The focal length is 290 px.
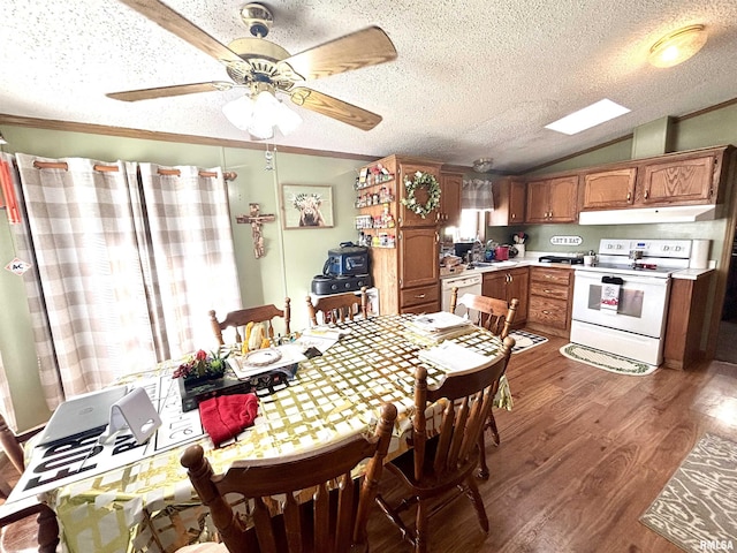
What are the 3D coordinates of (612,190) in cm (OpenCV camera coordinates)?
(279, -98, 330)

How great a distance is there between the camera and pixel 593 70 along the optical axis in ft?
6.69

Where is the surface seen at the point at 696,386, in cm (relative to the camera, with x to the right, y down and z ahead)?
(287, 96, 253)

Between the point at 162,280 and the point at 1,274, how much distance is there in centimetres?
86

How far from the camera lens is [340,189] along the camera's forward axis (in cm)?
322

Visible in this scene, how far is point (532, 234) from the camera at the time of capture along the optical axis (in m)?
4.51

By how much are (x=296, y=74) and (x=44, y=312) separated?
7.77 ft

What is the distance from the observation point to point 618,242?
11.6 ft

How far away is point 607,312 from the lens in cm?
312

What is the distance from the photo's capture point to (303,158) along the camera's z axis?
9.68 ft

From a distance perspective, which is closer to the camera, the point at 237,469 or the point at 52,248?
the point at 237,469

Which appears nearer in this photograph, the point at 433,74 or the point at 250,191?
the point at 433,74

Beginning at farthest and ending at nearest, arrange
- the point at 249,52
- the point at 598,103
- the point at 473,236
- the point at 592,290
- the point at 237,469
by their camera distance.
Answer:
the point at 473,236, the point at 592,290, the point at 598,103, the point at 249,52, the point at 237,469

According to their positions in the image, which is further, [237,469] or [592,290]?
[592,290]

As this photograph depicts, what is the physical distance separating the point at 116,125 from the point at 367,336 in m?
2.40

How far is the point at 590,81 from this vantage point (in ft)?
7.11

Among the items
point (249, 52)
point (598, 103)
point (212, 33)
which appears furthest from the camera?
point (598, 103)

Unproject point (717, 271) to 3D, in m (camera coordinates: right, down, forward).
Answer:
(3.58, -0.05, 2.96)

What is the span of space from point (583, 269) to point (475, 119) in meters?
2.10

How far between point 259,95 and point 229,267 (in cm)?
174

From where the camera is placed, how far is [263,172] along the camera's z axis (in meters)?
2.77

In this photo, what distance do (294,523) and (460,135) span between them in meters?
3.20

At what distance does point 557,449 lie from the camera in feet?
6.14
